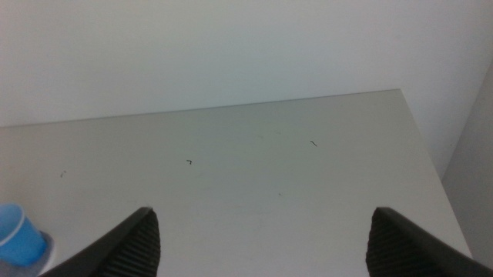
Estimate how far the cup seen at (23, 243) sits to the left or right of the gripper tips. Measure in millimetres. left by 291
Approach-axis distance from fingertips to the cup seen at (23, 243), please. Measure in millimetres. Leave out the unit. 267
